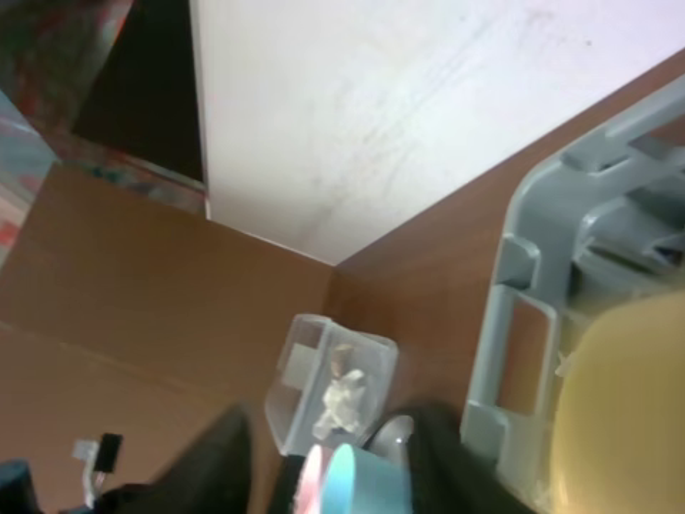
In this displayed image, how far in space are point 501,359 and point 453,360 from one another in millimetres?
239

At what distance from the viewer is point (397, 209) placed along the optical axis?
0.746 meters

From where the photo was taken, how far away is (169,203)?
1171 millimetres

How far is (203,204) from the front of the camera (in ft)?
3.897

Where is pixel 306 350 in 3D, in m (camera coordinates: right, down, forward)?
(-0.071, 0.181, 0.898)

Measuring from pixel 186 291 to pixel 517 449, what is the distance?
1028 mm

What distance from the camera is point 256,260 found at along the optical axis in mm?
1209

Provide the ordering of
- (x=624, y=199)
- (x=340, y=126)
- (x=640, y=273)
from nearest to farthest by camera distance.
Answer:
(x=624, y=199), (x=640, y=273), (x=340, y=126)

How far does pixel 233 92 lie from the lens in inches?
23.28

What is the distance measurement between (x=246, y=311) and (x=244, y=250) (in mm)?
160

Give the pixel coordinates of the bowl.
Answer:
[674, 400]

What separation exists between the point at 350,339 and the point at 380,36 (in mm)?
363

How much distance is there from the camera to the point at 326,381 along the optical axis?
1.980ft

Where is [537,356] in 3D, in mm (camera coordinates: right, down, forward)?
(105, 53, 253)

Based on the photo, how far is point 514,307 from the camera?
0.258 metres

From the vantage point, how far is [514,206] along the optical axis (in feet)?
0.868

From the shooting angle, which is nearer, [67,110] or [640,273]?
[640,273]

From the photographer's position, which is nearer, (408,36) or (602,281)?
(602,281)
